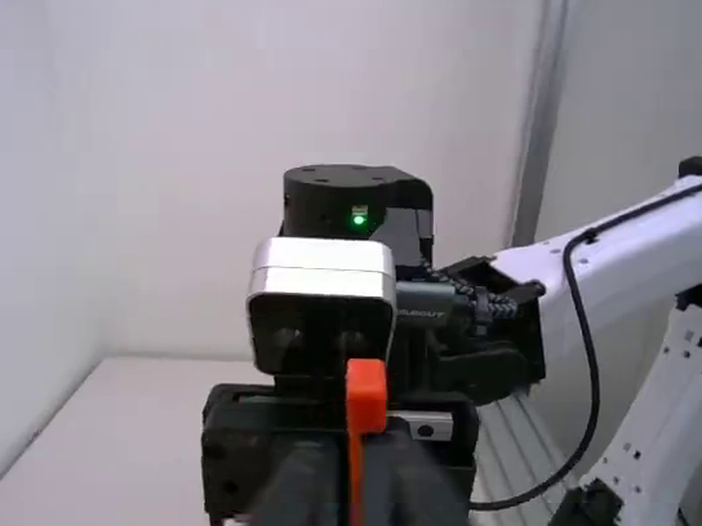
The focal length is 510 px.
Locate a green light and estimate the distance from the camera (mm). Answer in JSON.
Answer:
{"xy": [358, 218], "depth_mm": 227}

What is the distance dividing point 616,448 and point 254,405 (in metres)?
0.372

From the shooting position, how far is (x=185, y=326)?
977 millimetres

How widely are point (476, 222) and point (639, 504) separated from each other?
1.880ft

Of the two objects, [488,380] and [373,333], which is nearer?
[373,333]

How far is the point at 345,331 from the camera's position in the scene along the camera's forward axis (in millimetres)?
149

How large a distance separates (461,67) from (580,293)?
617 mm

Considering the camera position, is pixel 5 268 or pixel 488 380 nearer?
pixel 488 380

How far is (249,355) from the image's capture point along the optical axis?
99.9cm

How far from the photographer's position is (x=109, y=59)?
812 mm

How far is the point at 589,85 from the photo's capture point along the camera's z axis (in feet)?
2.610

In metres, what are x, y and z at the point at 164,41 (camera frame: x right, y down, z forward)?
(-0.294, -0.348, 0.804)

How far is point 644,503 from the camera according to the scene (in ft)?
1.297

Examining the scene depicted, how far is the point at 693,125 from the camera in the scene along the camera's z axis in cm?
79.0

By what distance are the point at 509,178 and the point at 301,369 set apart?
2.598 feet

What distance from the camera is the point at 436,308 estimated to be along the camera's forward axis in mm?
155

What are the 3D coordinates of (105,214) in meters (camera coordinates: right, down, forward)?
(-0.437, -0.085, 0.898)

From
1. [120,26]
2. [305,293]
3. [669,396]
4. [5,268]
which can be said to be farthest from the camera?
[120,26]
